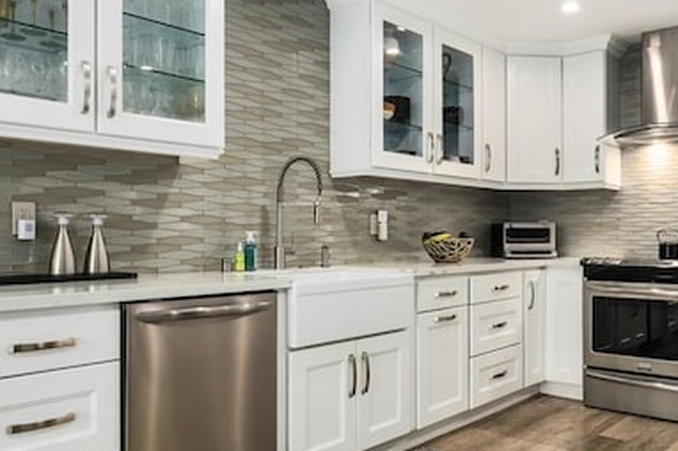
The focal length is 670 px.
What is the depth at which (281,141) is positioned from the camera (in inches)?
133

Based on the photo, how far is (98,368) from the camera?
2086mm

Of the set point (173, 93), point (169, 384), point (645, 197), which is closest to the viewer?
point (169, 384)

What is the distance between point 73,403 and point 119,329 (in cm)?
24

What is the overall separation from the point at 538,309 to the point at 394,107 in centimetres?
157

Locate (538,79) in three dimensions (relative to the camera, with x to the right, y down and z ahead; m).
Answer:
(1.34, -0.98, 4.41)

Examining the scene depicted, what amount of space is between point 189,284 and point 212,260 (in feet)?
2.54

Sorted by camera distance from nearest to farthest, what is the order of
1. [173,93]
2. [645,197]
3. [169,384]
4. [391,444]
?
1. [169,384]
2. [173,93]
3. [391,444]
4. [645,197]

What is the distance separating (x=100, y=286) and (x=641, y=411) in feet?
9.80

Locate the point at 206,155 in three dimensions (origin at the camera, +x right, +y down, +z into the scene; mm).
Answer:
(-518, -279, 2755)

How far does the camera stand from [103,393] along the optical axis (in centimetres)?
210

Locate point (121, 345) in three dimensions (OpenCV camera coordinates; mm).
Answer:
(-656, 366, 2136)

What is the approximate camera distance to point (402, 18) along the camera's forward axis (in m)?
3.61

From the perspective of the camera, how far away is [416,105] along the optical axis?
3738 mm

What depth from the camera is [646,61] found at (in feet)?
13.2

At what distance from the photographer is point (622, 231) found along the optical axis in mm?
4436

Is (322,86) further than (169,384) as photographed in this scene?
Yes

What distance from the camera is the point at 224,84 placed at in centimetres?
300

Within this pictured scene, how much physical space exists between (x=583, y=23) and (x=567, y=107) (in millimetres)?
575

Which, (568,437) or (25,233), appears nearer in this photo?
(25,233)

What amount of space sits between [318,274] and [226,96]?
36.2 inches

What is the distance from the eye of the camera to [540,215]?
4.86 m

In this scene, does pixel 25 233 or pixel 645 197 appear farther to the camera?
pixel 645 197
